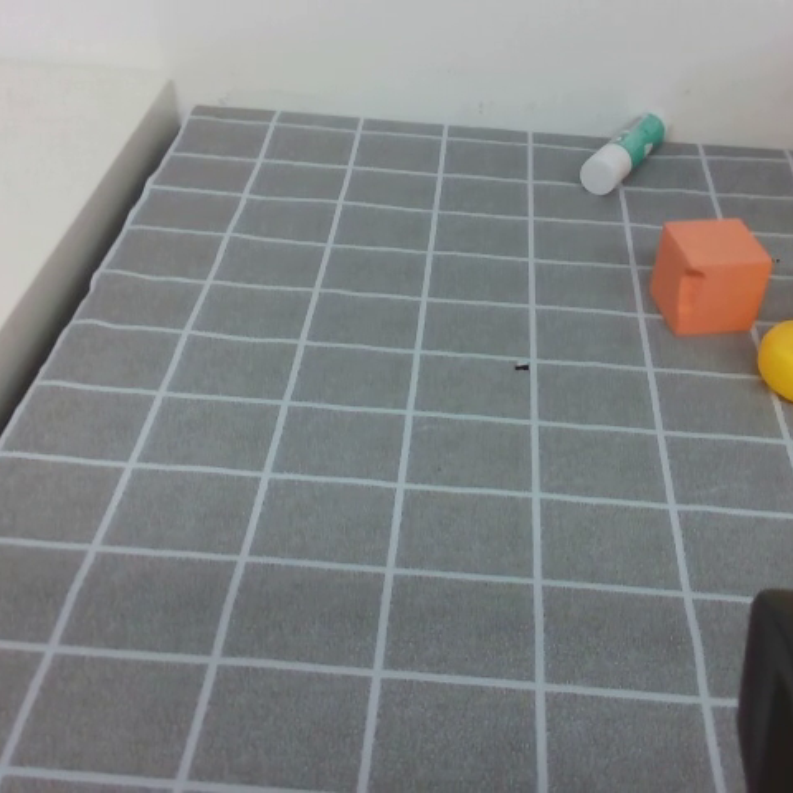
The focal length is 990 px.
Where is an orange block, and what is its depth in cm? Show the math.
Pixel: (711, 265)
Endpoints: (653, 276), (769, 276)
Span in the image = 769 - 653 = 116 px
Actual span ≈ 5.1 cm
Depth = focal length × actual span / span in the image = 990 × 5.1 / 116 = 43.5 cm
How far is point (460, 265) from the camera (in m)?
0.483
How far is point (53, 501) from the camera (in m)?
0.356
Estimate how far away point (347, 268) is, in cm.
47.8
